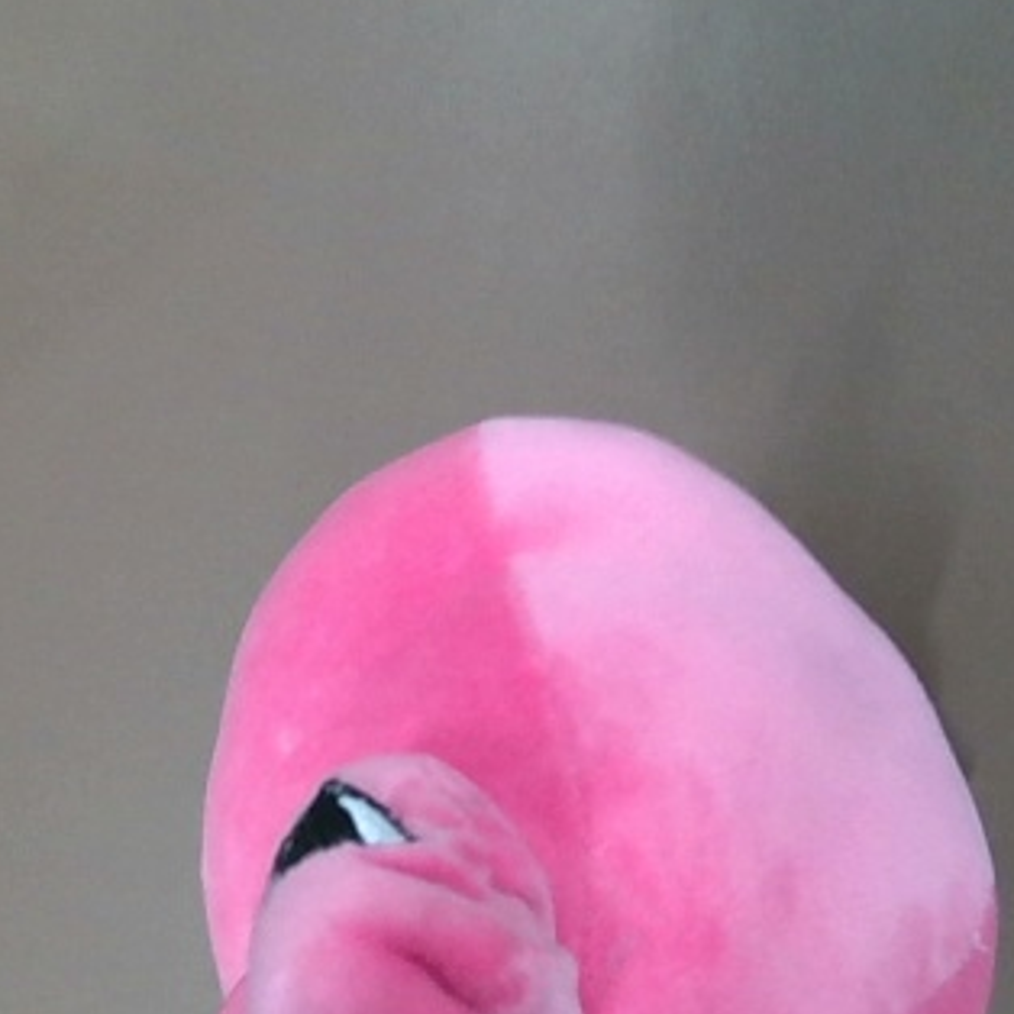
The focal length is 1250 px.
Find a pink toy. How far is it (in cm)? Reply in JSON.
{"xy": [624, 921], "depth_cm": 15.2}
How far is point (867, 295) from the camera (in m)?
0.506
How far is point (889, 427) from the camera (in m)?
0.521
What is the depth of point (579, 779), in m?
0.159
